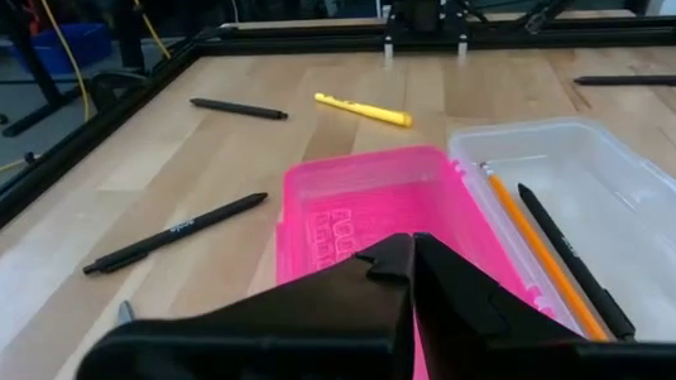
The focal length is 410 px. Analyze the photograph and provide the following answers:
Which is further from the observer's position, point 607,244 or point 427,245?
point 607,244

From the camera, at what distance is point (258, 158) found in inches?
16.24

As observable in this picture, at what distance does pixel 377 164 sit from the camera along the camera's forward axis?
0.343 meters

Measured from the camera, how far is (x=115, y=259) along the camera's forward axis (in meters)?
0.312

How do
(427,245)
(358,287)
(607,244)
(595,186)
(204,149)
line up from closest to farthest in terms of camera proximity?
(358,287)
(427,245)
(607,244)
(595,186)
(204,149)

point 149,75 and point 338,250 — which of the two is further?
point 149,75

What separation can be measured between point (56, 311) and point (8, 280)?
0.199 ft

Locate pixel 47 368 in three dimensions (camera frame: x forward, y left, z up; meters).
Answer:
(0.252, 0.172, -0.106)

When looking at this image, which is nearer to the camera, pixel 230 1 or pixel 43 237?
pixel 43 237

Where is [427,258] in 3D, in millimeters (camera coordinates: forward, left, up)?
(88, -19, -15)

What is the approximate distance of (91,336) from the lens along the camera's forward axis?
0.872ft

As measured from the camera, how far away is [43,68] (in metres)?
2.595

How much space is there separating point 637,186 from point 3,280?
47.6 cm

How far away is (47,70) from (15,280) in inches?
115.41

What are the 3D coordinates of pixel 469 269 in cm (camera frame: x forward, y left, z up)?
(8.1, -2.6, -1.6)

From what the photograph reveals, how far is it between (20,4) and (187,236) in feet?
10.169

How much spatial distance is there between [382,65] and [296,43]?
150 mm

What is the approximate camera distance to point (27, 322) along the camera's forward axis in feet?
0.918

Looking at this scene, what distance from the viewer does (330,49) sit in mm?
628

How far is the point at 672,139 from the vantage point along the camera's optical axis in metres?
0.367

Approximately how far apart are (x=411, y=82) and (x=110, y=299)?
15.83 inches

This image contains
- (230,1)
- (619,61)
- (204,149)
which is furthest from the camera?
(230,1)

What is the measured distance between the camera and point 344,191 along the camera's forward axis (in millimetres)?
348
